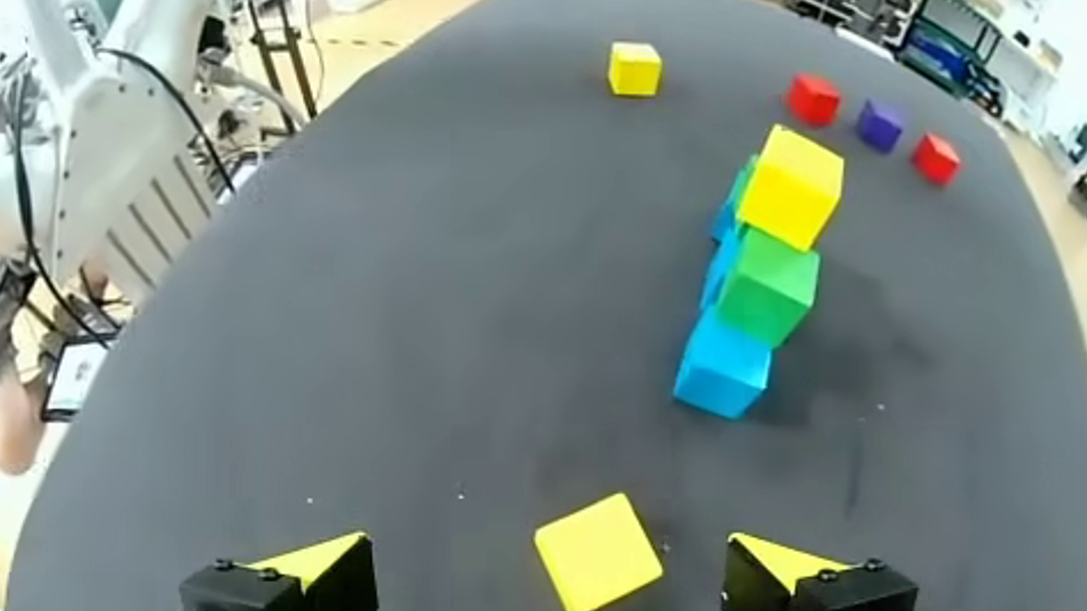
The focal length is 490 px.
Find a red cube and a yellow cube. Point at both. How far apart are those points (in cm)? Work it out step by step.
Red cube: at (814, 99), depth ≈ 30.0 cm
Yellow cube: at (600, 559), depth ≈ 13.8 cm
Gap across the image ≈ 32.5 cm
Depth gap = 30.0 − 13.8 = 16.2 cm
Distance = √(gap across the image² + depth gap²) = √(32.5² + 16.2²) = 36.3 cm
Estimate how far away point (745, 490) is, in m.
0.18
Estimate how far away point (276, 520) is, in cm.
16.2
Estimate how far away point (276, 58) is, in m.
1.75
